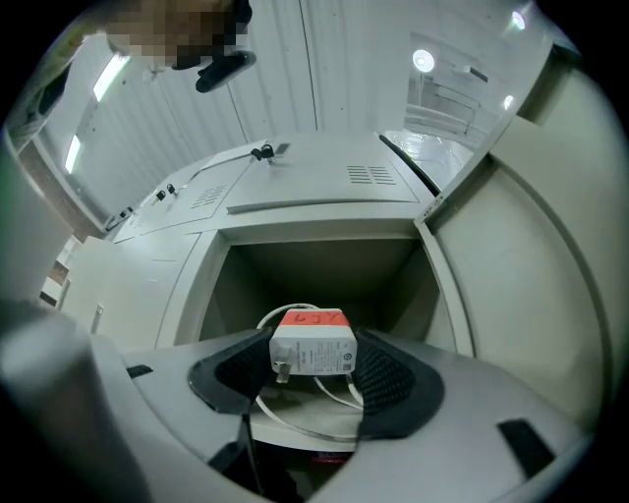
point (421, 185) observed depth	0.185 meters
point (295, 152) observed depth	0.283 meters
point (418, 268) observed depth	0.215 meters
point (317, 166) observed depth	0.231 meters
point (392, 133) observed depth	0.456 meters
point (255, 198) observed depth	0.189 meters
